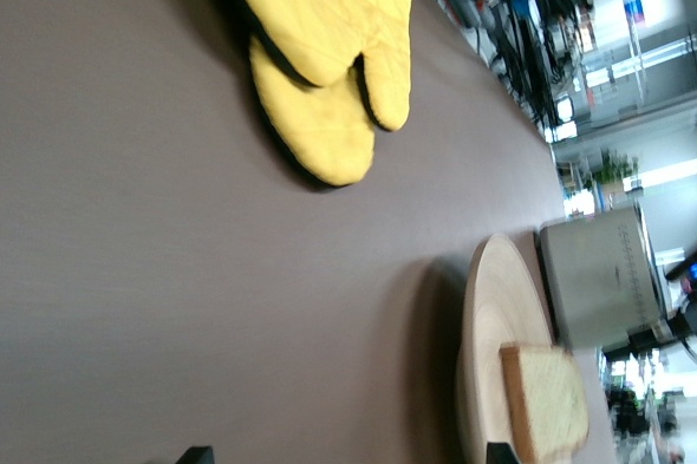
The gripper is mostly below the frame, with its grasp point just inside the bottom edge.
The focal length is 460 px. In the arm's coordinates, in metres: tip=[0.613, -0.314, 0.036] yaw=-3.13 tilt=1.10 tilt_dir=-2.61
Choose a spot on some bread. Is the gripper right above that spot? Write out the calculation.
Bread: at (541, 374)
Where the gripper would land: (273, 454)
Offset right in the image ~ 0.280 m
Offset up in the image ~ 0.065 m
Image right, in the arm's axes = (cos(yaw), sin(yaw)) = (cos(-3.13), sin(-3.13)) = (-1.000, -0.012)
Image up, in the arm's axes = (-sin(yaw), cos(yaw)) = (0.012, -1.000)
Move = offset right * image right + offset up * image up = 0.280 * (-1.000, -0.012) + 0.065 * (0.012, -1.000) = (-0.279, -0.068) m
Goal = tip + move = (0.613, -0.314) + (-0.279, -0.068) = (0.334, -0.382) m
Distance to move = sqrt((-0.279)**2 + (-0.068)**2) = 0.287 m
Lined up (within 0.02 m)? 0.287 >= 0.02, so no
